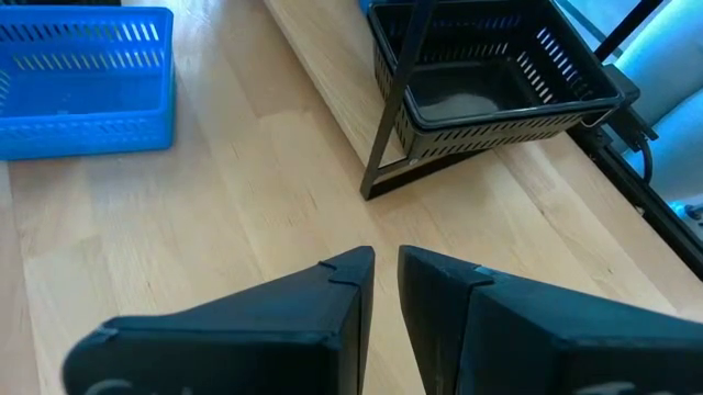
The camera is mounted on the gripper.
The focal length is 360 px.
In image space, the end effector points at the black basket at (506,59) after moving up.
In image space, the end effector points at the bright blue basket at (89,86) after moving up.
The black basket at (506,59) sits three hundred twenty-one millimetres from the camera.
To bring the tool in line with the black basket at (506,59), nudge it right.
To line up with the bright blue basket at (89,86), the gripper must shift left.
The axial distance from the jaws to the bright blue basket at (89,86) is two hundred forty-five millimetres.
